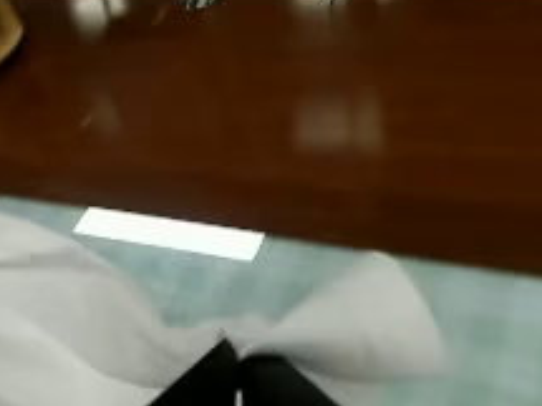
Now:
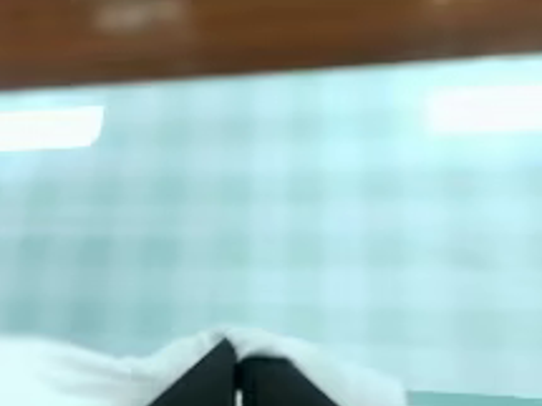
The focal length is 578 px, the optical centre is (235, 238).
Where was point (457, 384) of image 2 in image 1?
out of view
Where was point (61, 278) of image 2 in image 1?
hidden
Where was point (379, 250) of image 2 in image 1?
out of view
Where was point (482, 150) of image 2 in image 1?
out of view
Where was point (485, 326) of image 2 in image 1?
out of view
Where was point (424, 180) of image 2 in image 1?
out of view
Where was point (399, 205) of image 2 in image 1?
out of view
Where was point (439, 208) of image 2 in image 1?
out of view
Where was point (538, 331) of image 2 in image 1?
out of view
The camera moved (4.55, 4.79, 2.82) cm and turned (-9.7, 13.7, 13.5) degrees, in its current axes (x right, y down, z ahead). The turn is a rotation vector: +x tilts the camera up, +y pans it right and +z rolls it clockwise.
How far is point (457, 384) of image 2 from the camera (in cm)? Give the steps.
In image 1: out of view, so can't triangulate
Estimated depth ~ 53.5 cm
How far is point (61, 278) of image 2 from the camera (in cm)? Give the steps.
In image 1: hidden, so can't triangulate
Estimated depth ~ 65.8 cm
